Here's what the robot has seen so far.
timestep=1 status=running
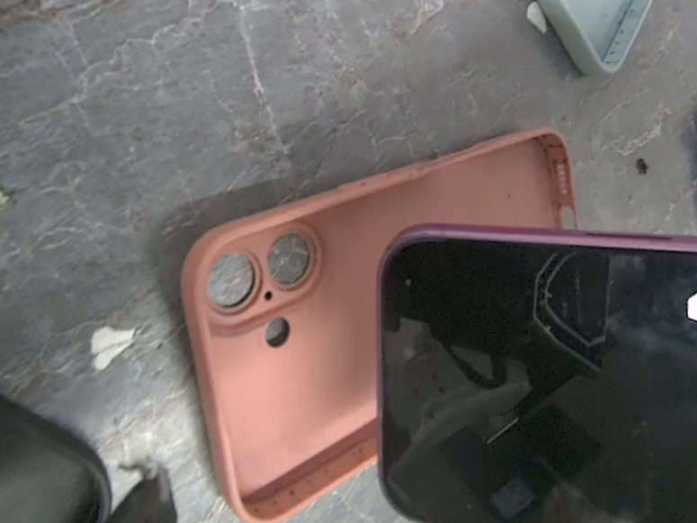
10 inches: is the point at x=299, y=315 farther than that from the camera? no
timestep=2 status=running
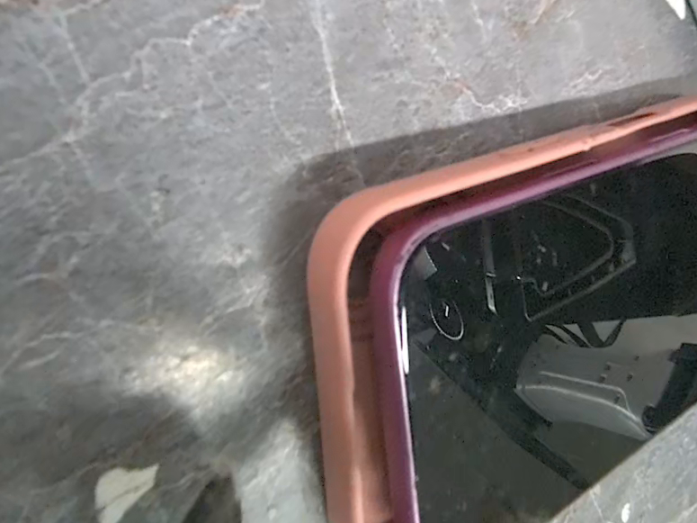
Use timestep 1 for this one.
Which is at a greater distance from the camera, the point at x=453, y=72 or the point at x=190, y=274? the point at x=453, y=72
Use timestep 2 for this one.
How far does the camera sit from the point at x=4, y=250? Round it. 3 inches
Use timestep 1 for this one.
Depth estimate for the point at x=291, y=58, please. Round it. 6 inches
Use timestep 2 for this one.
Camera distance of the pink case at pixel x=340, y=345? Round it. 4 inches
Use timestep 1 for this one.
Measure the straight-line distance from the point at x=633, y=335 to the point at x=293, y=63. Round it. 4 inches
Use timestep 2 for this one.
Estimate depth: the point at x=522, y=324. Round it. 5 inches
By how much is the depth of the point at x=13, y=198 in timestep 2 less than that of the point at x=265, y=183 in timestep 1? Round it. 3 inches
